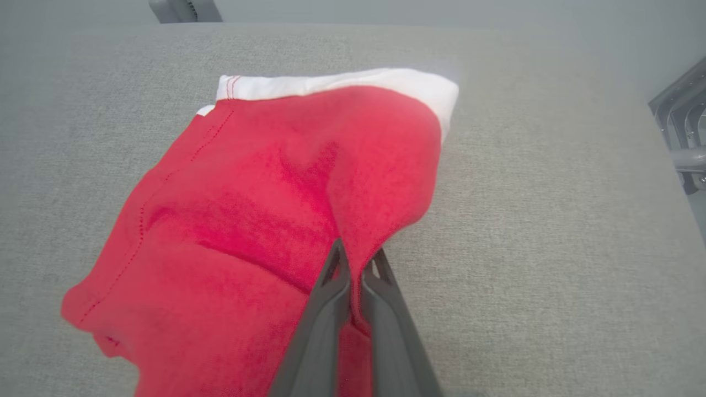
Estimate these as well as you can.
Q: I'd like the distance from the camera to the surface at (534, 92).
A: About 21.3cm from the camera.
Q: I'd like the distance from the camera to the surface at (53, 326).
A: About 14.8cm from the camera.
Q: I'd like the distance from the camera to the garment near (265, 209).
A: About 13.5cm from the camera.
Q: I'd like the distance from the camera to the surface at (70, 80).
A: About 22.6cm from the camera.
